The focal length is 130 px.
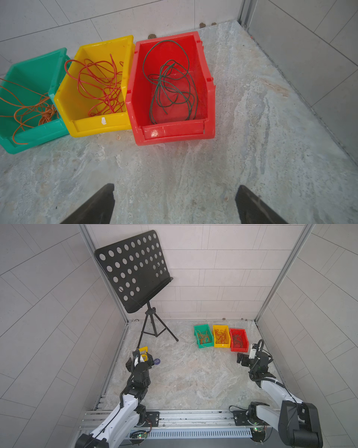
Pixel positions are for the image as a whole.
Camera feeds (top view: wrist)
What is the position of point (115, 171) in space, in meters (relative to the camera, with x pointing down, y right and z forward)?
(0.084, -0.099, 0.214)

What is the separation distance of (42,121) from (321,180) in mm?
495

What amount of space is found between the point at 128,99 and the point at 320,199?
0.280 metres

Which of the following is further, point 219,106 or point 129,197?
point 219,106

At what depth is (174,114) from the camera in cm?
24.8

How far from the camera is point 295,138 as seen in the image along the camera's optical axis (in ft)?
0.651

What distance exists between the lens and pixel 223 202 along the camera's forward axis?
17.2 cm

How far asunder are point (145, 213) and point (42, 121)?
28.6 centimetres

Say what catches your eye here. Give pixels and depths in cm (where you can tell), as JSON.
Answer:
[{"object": "yellow bin", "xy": [100, 126], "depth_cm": 21.8}, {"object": "green bin", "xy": [36, 58]}, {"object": "red cables", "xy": [100, 83]}, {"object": "red bin", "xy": [174, 132], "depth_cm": 19.1}, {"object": "dark cables", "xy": [160, 80]}, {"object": "orange cables", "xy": [33, 110]}]

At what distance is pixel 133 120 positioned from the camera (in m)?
0.186

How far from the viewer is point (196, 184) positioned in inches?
7.39

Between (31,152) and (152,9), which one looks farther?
(152,9)

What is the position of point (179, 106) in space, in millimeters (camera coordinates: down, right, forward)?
(-23, 11, 256)

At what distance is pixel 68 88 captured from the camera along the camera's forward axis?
221 mm

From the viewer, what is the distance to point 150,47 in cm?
24.9

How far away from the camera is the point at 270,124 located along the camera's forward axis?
0.216 metres

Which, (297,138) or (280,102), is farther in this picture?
(280,102)

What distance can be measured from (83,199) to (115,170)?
0.060 metres
